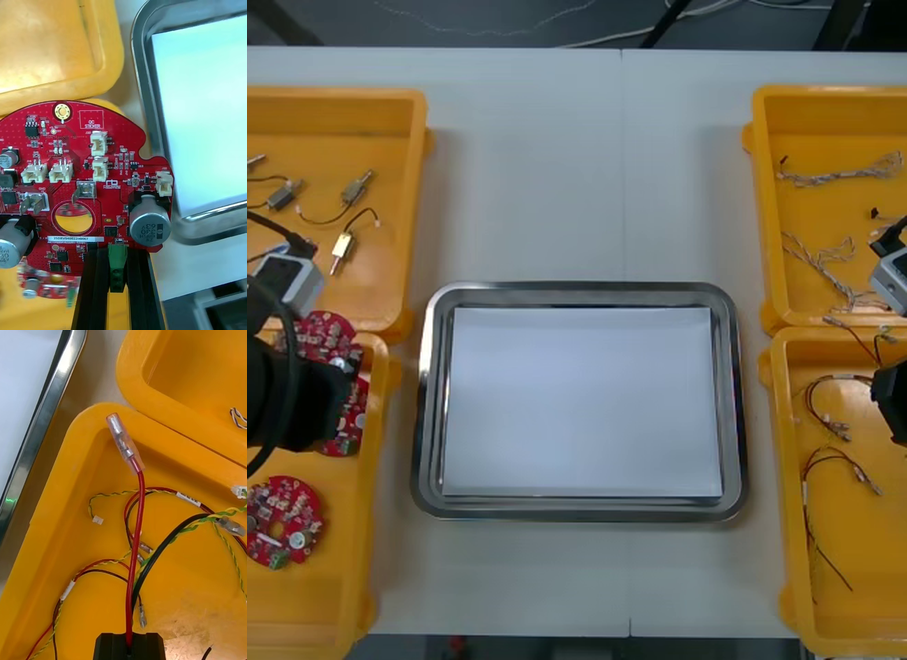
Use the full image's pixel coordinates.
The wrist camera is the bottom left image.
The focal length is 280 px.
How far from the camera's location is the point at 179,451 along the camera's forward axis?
169 mm

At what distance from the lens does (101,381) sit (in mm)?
226

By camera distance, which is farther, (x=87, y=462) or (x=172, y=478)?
(x=172, y=478)

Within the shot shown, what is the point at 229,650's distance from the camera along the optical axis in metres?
0.270

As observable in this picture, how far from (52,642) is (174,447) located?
0.231m

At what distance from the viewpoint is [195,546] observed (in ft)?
0.814

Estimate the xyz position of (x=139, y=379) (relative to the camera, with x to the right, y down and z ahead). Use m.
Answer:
(0.009, -0.066, 0.161)

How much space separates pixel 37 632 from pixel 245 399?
287 mm

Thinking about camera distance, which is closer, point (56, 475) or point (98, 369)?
point (56, 475)

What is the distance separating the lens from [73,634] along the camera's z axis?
270 mm

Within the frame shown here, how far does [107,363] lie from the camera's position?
0.223 metres

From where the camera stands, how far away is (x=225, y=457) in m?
0.170

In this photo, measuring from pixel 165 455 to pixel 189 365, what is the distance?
96mm

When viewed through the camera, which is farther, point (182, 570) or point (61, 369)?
point (182, 570)

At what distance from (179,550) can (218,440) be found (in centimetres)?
11.7

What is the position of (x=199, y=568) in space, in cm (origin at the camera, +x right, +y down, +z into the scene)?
(7.1, 6.8, 25.2)

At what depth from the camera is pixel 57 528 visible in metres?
0.184

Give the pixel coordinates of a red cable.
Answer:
(134, 556)
